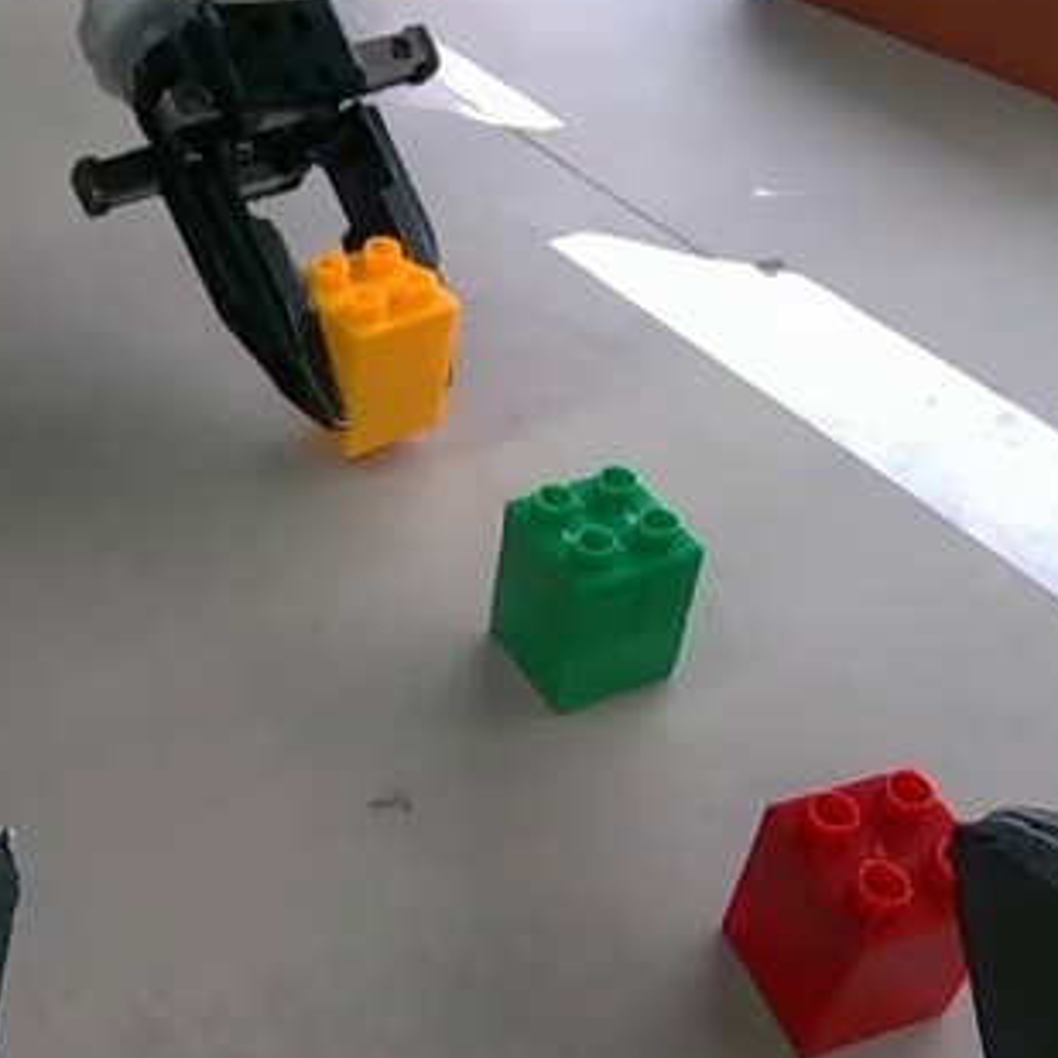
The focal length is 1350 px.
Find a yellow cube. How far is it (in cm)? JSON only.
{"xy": [388, 320], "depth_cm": 32.8}
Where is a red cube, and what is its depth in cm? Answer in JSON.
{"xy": [840, 922], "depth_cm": 21.8}
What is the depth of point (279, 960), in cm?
24.9
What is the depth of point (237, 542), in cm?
33.0
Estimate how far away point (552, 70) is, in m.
0.54
